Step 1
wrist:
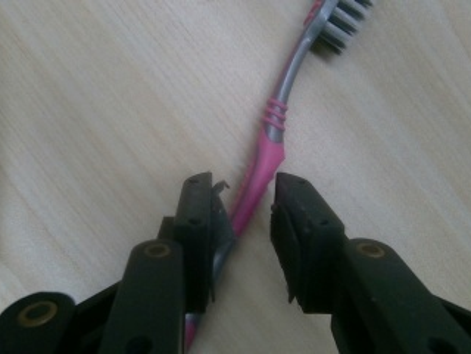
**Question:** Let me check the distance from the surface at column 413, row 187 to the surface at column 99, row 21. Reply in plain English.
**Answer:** My estimate is 138 millimeters.

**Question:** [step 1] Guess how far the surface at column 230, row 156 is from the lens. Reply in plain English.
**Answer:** 123 millimeters, roughly.

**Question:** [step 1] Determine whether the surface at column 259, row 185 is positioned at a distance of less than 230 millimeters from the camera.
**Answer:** yep

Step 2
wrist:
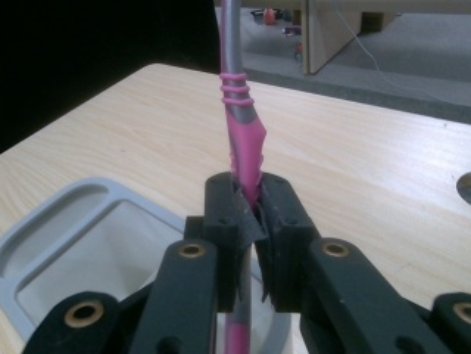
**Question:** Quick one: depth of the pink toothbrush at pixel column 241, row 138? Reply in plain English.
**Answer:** It's 92 millimeters away.

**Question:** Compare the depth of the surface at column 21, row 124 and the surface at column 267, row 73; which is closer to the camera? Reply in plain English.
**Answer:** Pretty sure it's the surface at column 21, row 124.

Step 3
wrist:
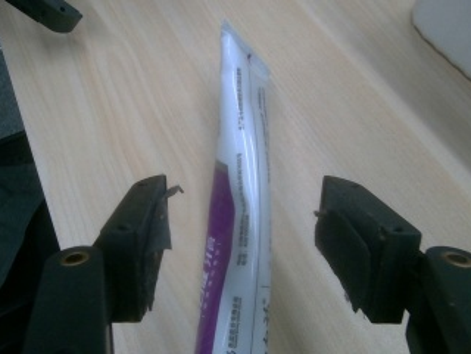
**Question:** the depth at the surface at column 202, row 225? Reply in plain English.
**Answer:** Around 161 millimeters.

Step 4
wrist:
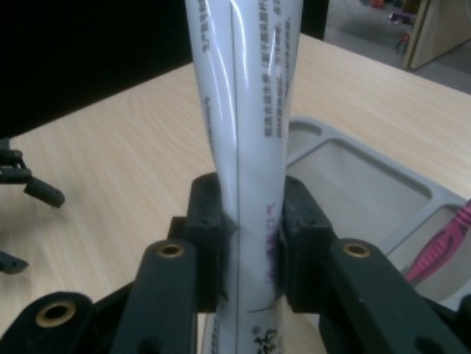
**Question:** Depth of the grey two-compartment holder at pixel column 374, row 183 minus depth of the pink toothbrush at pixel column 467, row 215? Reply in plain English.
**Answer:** About 48 millimeters.

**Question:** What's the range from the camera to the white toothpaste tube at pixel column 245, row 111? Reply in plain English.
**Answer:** Close to 71 millimeters.

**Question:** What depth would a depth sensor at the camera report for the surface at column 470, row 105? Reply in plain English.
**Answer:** The depth is 410 millimeters.

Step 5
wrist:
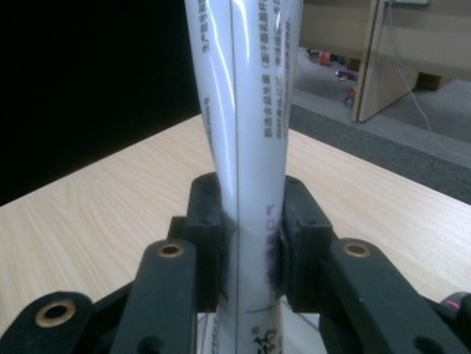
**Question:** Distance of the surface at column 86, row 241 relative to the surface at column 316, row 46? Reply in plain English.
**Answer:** They're about 1600 millimeters apart.

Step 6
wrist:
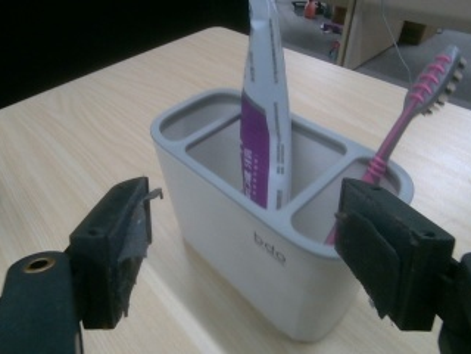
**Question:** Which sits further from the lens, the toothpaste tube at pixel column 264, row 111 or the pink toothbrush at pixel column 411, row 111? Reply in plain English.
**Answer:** the toothpaste tube

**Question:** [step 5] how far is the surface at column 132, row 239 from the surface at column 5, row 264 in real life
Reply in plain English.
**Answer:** I get 152 millimeters.

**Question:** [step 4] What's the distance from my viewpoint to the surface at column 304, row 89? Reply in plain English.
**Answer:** 469 millimeters from the camera.

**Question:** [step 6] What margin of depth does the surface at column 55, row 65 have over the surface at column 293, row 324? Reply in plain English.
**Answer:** The gap is 377 millimeters.

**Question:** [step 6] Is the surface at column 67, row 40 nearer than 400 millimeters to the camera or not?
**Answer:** nope

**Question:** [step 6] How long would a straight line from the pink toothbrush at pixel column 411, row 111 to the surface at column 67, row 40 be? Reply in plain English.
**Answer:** Estimated: 612 millimeters.

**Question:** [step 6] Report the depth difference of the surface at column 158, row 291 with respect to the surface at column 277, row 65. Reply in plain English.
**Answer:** 69 millimeters behind.

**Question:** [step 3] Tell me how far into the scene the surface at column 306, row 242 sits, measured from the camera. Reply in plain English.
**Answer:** 156 millimeters, roughly.

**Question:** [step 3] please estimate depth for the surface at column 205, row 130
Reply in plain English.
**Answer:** Close to 180 millimeters.

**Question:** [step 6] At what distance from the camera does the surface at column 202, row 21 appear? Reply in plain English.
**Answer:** Its depth is about 774 millimeters.

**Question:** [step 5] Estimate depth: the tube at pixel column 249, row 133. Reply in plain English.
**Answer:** It's about 72 millimeters away.

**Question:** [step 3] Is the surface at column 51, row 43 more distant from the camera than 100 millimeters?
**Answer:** yep

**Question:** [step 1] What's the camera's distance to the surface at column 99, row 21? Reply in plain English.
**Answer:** Roughly 118 millimeters.

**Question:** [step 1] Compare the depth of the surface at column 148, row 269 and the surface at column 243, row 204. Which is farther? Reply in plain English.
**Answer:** Looks like the surface at column 243, row 204.

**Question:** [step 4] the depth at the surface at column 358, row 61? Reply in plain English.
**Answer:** Approximately 509 millimeters.

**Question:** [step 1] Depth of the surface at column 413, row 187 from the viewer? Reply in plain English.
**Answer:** It's roughly 131 millimeters from the lens.

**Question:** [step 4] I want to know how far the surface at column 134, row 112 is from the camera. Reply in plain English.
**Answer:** Around 468 millimeters.

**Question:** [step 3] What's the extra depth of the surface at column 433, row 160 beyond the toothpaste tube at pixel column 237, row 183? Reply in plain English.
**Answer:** The surface at column 433, row 160 sits 36 millimeters further back.

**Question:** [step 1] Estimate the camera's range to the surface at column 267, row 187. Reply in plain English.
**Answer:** Its depth is about 125 millimeters.

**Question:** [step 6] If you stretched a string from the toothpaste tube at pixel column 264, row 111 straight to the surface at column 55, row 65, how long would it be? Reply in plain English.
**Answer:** Approximately 547 millimeters.

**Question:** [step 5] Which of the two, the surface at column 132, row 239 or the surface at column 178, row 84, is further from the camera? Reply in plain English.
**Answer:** The surface at column 178, row 84 sits farther back.

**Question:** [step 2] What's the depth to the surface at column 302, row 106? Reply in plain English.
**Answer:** Around 401 millimeters.

